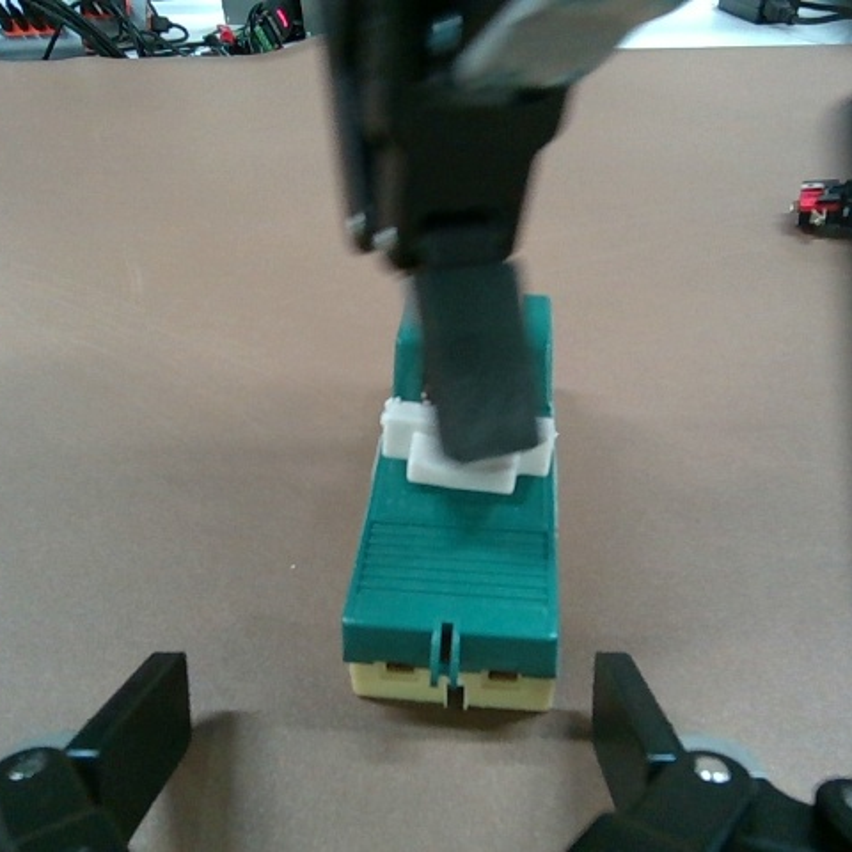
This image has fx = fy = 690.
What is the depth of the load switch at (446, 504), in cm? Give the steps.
Actual size ≈ 4.3 cm
Opposite edges: (368, 504), (556, 504)
Size in pixels = 556 − 368 = 188 px
Depth = focal length × actual size / size in pixels = 690 × 4.3 / 188 = 15.8 cm
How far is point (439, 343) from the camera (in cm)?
13.9
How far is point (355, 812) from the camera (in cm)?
13.7
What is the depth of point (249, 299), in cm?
29.4
